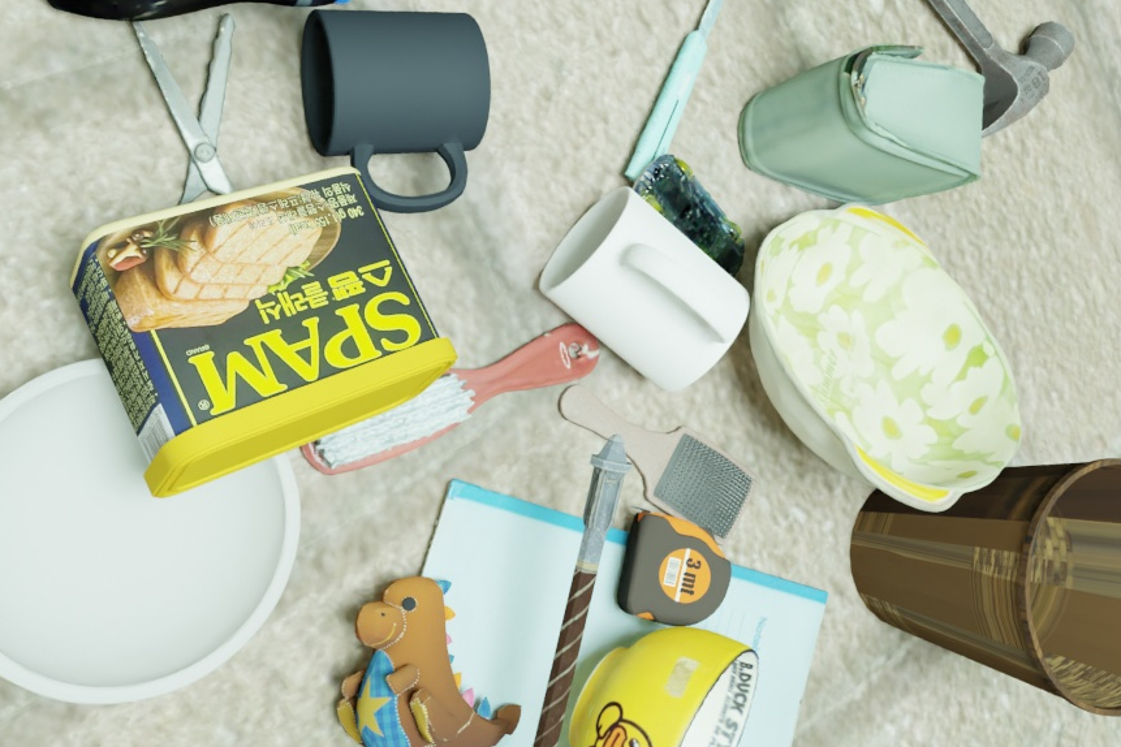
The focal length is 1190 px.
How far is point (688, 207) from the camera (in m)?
0.683
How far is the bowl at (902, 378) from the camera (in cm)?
70.0
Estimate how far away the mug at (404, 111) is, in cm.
59.8
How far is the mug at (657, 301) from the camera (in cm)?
63.9
